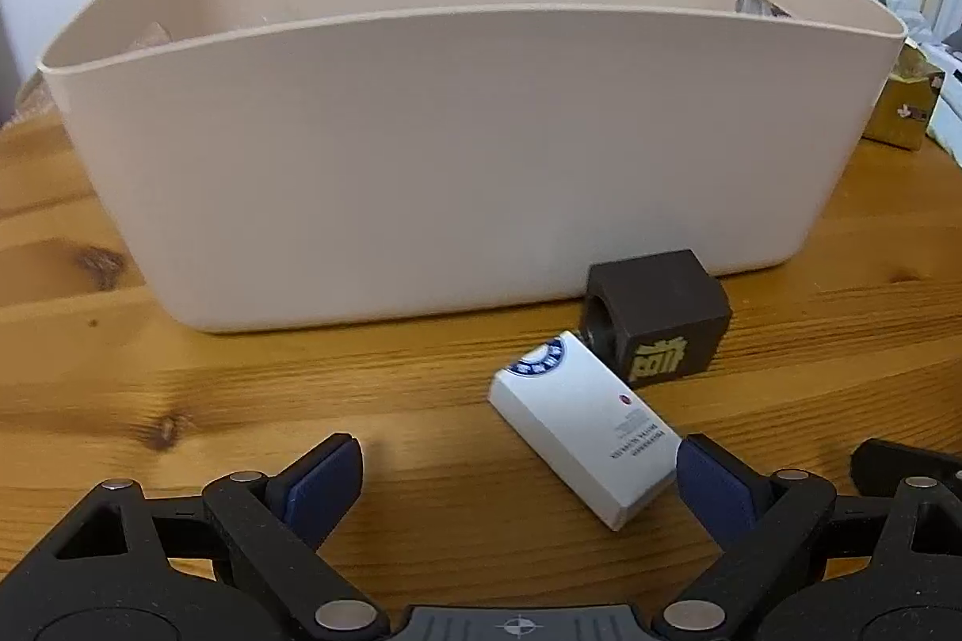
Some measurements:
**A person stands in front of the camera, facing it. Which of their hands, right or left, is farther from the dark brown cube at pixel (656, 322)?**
right

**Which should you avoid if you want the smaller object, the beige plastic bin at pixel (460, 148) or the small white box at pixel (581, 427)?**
the beige plastic bin

